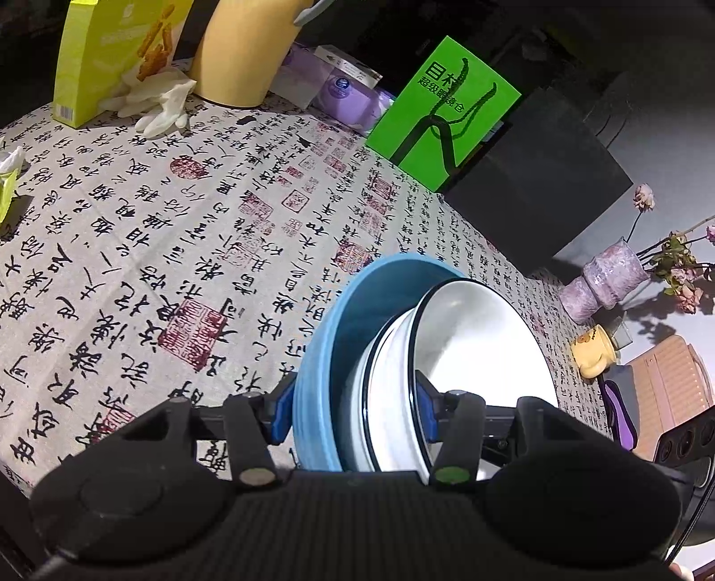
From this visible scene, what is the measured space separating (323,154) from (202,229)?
275 mm

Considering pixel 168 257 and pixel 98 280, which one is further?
pixel 168 257

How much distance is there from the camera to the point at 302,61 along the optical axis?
515 mm

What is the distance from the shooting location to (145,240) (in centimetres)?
23.8

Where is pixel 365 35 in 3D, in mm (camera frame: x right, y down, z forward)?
(123, -3323, 3269)

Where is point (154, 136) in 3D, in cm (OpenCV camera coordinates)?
(-23.8, -19.0, 30.9)

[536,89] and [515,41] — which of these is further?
[515,41]

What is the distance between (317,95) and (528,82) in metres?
2.889

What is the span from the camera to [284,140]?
0.451 metres

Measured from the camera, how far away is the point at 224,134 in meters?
0.383

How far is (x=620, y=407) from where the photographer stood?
53.5 centimetres

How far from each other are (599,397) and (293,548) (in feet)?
2.642

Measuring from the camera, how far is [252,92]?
16.97 inches

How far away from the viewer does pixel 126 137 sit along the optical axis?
0.283 metres

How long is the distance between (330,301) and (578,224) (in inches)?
22.27

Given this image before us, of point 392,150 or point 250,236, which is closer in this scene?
point 250,236

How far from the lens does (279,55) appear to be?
0.402 meters

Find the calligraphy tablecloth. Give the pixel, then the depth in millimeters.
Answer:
[134, 233], 235 millimeters
